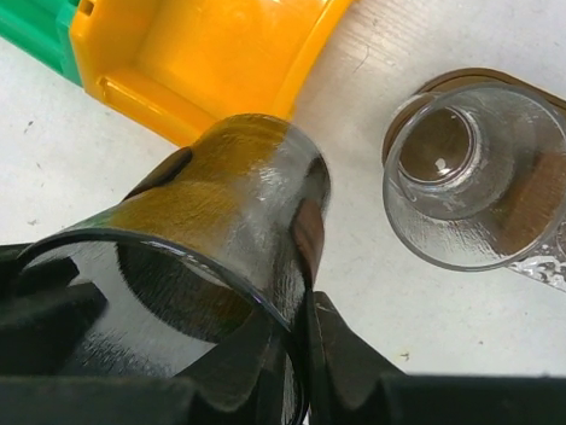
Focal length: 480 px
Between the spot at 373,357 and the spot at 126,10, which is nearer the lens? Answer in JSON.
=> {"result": "spot at 373,357"}
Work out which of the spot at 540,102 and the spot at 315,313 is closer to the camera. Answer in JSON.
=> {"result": "spot at 315,313"}
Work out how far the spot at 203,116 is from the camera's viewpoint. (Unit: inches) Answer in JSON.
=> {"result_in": 12.9}
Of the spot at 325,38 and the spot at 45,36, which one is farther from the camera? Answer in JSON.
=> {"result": "spot at 45,36"}
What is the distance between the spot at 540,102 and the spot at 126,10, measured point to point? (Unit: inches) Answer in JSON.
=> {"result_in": 9.0}
